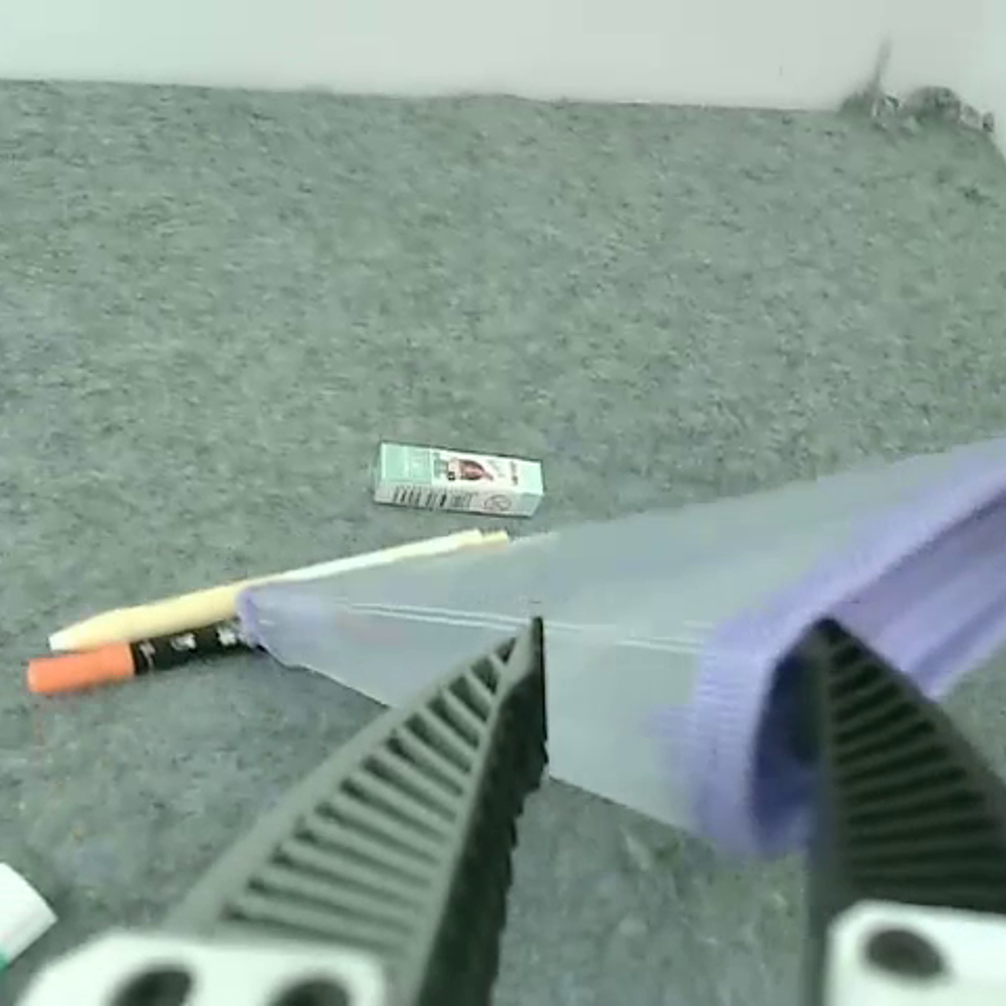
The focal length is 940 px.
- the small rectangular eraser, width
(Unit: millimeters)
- 21 mm
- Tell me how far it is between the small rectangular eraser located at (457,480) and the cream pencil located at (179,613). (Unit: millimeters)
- 100 mm
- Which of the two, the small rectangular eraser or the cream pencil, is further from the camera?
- the small rectangular eraser
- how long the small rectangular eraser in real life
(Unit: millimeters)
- 60 mm
